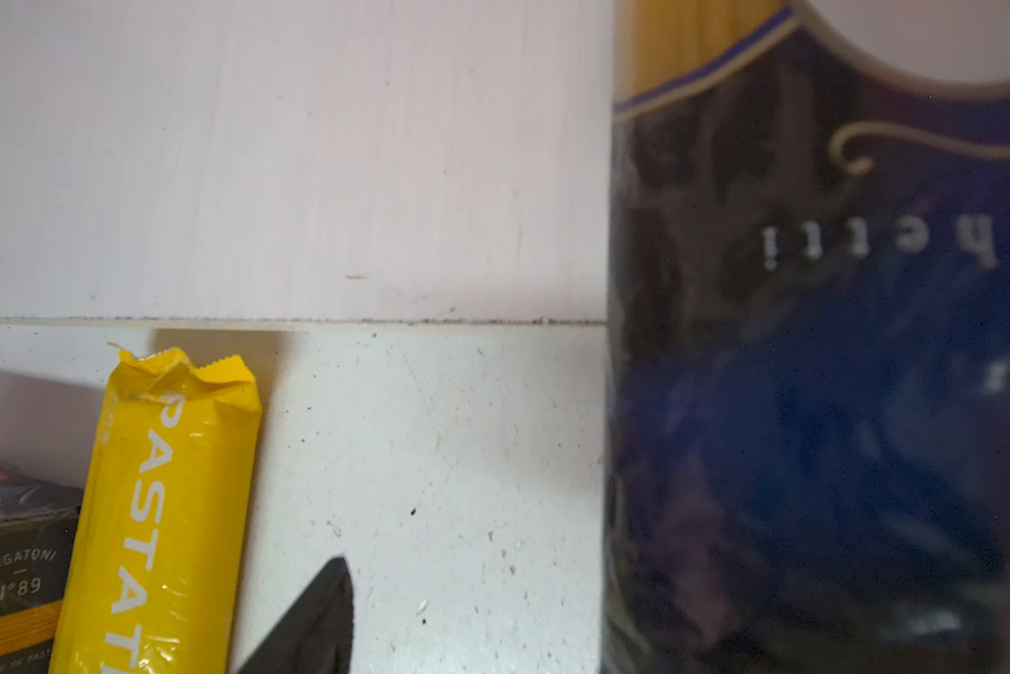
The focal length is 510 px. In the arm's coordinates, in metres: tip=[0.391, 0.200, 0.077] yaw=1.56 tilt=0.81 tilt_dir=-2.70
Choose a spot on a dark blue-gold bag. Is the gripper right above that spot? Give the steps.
Dark blue-gold bag: at (906, 313)
Going straight down, the gripper lands at: (583, 528)
Offset right in the picture ≈ 0.062 m
Offset up in the picture ≈ 0.038 m
Picture right, in the arm's axes = (cos(yaw), sin(yaw)) = (cos(1.56), sin(1.56)) = (0.011, 1.000)
Picture up, in the arm's axes = (-sin(yaw), cos(yaw)) = (-1.000, 0.011)
Move = offset right * picture right + offset up * picture up = 0.062 * (0.011, 1.000) + 0.038 * (-1.000, 0.011) = (-0.037, 0.062) m
New position = tip + move = (0.391, 0.200) + (-0.037, 0.062) = (0.354, 0.262) m
Distance to move = sqrt((-0.037)^2 + 0.062^2) = 0.072 m
Lined up (within 0.02 m)? 0.072 >= 0.02, so no
